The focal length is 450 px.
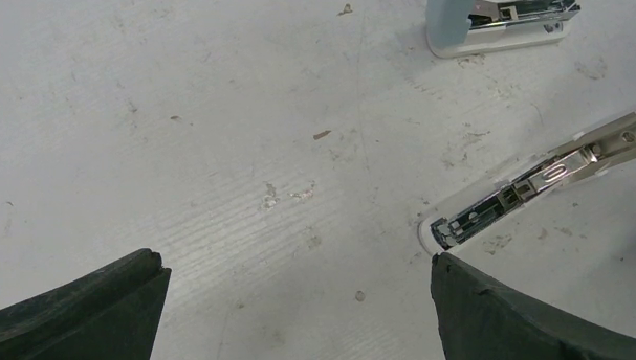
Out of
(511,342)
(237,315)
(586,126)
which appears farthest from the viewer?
(586,126)

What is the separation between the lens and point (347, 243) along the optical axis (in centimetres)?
29.8

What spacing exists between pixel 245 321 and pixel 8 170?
179 millimetres

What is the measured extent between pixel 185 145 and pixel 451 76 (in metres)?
0.190

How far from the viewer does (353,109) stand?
315 mm

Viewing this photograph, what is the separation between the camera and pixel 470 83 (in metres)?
0.328

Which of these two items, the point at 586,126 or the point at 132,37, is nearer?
the point at 132,37

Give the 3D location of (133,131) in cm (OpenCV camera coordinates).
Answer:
(-12.1, -3.2, 29.7)

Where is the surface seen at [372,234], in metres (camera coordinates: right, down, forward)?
(0.036, 0.037, 0.301)

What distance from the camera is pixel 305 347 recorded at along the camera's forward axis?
28.3 cm

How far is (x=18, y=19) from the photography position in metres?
0.302

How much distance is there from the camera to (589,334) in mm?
81

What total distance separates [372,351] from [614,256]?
0.605 feet

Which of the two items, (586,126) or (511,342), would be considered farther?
(586,126)

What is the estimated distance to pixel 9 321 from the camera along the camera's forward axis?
8.3 cm

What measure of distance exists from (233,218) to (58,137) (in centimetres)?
12.4

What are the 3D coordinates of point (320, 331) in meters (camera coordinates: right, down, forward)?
(0.001, 0.097, 0.286)

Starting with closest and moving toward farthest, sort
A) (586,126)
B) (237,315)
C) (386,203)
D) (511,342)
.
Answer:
(511,342) → (237,315) → (386,203) → (586,126)

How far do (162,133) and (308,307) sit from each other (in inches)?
5.83

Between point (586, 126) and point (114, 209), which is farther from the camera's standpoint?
point (586, 126)

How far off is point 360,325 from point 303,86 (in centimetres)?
16.5

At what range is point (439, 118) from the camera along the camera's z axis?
1.052 ft

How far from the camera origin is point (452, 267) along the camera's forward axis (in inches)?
5.00
